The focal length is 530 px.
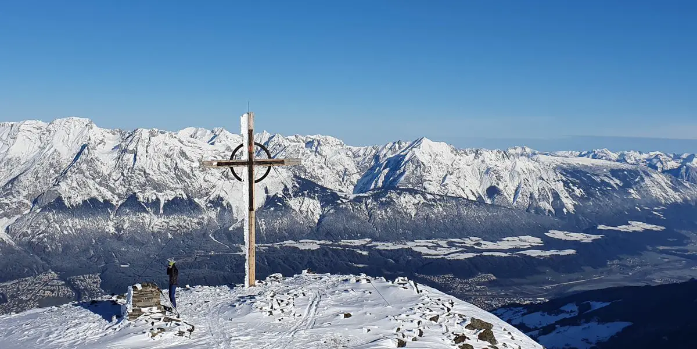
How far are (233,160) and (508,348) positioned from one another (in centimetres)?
2882

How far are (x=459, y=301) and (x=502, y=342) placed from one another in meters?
11.5

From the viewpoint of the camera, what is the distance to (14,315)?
47.2 meters

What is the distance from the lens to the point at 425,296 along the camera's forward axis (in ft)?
151

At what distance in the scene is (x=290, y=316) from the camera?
39.8m

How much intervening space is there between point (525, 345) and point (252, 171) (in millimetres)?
27646

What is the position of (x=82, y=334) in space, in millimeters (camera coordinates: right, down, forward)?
(-18160, 10896, 36469)

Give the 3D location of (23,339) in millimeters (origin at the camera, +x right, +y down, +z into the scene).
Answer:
(-22437, 11369, 36844)

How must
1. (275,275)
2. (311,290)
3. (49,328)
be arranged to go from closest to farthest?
(49,328)
(311,290)
(275,275)

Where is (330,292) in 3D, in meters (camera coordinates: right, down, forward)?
(-1.57, 10.47, 47.28)

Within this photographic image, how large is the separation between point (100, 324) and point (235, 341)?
11.1 metres

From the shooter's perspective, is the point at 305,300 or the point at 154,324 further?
the point at 305,300

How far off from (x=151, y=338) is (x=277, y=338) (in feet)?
26.0

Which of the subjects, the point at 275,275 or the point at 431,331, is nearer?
the point at 431,331

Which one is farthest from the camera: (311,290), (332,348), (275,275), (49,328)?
(275,275)

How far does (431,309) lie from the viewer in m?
41.7

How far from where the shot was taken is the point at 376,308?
137 ft

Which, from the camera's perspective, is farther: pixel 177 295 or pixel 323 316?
pixel 177 295

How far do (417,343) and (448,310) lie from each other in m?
9.39

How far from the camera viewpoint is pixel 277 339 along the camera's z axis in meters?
34.8

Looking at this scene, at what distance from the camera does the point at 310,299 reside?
1768 inches

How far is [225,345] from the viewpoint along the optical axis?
33.6 meters

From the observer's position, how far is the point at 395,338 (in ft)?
112
